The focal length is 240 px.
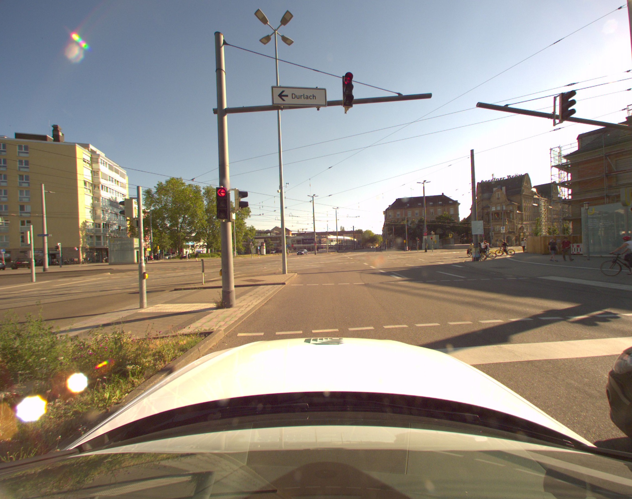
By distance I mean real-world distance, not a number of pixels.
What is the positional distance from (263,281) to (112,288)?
7.37 m

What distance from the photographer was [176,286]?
36.4ft

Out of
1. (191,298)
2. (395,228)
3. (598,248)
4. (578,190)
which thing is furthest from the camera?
(395,228)

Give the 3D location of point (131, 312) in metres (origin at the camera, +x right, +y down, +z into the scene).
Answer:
(-5.07, 1.71, 6.34)

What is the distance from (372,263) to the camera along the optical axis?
21.2 metres

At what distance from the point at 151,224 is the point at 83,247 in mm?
12745

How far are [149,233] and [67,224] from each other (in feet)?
40.9

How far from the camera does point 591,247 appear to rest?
1965cm

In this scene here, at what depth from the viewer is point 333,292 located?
27.6 feet

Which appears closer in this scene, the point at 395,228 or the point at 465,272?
the point at 465,272

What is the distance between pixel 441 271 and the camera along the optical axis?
15219mm

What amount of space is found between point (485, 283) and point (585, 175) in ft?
93.4

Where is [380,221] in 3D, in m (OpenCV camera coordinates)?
(10.33, -4.44, 40.33)

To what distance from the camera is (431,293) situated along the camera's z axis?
25.8 feet

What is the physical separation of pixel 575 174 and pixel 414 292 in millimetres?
32476

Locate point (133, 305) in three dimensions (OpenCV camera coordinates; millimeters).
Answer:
(-5745, 1750, 7258)

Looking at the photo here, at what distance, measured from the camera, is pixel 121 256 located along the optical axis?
124ft

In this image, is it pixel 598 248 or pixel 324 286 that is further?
pixel 598 248

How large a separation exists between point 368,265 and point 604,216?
19.1 metres

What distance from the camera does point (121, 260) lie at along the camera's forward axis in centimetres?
3775

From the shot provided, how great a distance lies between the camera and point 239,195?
6.34 metres

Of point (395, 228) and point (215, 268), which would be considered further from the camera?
point (395, 228)

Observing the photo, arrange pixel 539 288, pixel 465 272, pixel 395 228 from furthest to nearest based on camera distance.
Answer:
pixel 395 228 > pixel 465 272 > pixel 539 288
